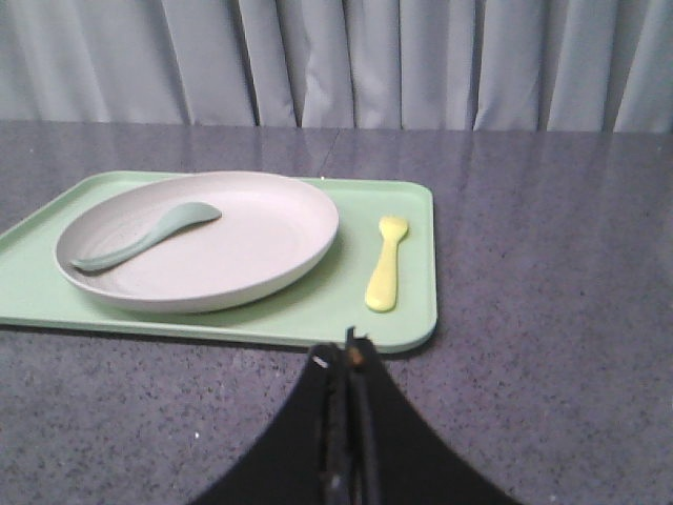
pixel (x=321, y=295) depth from viewpoint: 38.5 centimetres
further back: pixel (x=587, y=410) or pixel (x=232, y=285): pixel (x=232, y=285)
pixel (x=122, y=429) depth from viewpoint: 28.2 centimetres
pixel (x=122, y=429) ↔ pixel (x=307, y=195) distance: 26.7 centimetres
camera range gap pixel (x=638, y=148) over pixel (x=15, y=424): 37.1 centimetres
